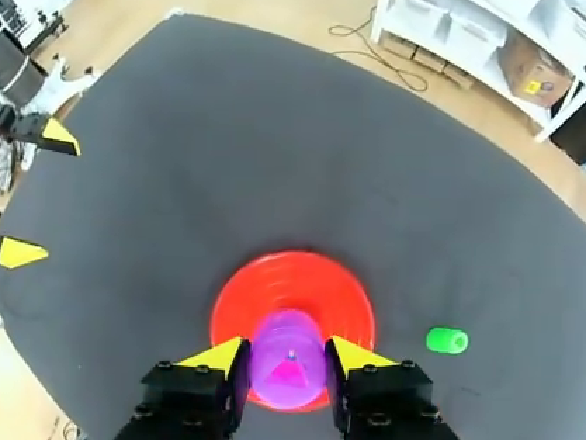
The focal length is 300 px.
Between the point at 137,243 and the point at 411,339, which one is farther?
the point at 137,243

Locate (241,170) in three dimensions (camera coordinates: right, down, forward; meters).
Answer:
(-0.063, -0.060, 0.356)

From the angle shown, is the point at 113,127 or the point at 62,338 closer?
the point at 62,338

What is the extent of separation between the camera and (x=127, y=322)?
0.300 metres

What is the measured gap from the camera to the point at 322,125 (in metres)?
0.373

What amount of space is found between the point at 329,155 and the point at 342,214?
0.255ft

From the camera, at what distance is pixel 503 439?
234 mm

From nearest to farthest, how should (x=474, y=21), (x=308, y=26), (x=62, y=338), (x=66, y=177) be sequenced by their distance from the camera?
(x=62, y=338)
(x=66, y=177)
(x=474, y=21)
(x=308, y=26)

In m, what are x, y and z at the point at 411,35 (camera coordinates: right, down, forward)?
(0.591, -0.948, 1.217)

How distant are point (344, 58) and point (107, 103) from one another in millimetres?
1292

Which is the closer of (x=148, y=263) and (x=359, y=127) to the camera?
(x=148, y=263)

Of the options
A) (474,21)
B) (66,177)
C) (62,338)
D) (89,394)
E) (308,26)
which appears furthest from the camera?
(308,26)

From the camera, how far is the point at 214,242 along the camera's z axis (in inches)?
12.95

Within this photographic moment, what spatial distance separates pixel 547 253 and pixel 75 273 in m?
0.661

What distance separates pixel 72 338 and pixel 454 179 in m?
0.549

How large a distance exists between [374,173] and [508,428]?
393 millimetres

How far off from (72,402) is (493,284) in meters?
0.580

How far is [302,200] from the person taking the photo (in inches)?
13.45

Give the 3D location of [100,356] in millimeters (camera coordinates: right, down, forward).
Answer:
(-242, 167, 286)

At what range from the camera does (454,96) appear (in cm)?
126.7

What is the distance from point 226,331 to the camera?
10.97 inches

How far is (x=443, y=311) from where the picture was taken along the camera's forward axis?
0.297 metres

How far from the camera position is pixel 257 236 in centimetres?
33.0
